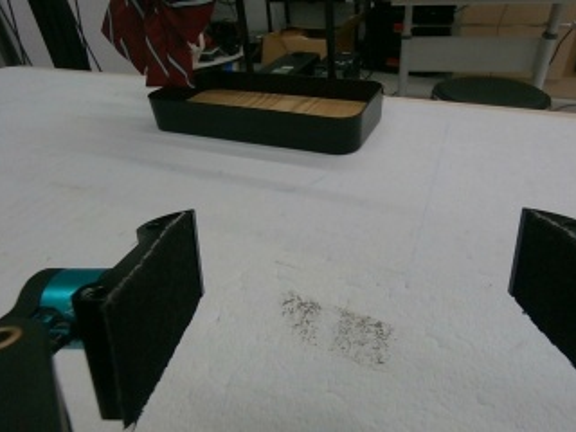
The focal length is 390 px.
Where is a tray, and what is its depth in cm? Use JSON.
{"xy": [308, 101], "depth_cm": 37.6}
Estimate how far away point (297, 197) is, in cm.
25.4
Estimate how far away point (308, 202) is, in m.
0.248
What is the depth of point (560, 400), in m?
0.136
